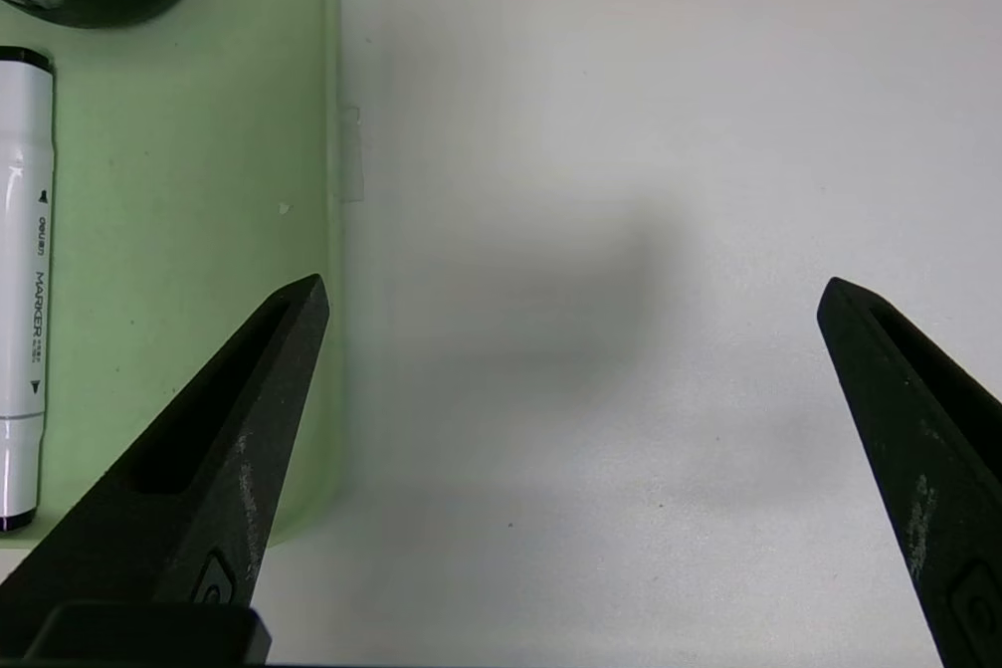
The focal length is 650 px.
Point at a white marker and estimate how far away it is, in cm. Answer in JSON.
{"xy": [16, 284], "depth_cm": 20.0}
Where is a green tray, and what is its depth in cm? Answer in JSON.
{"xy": [171, 164], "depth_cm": 21.0}
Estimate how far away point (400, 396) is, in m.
0.210
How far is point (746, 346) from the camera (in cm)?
20.5
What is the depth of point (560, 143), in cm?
20.8
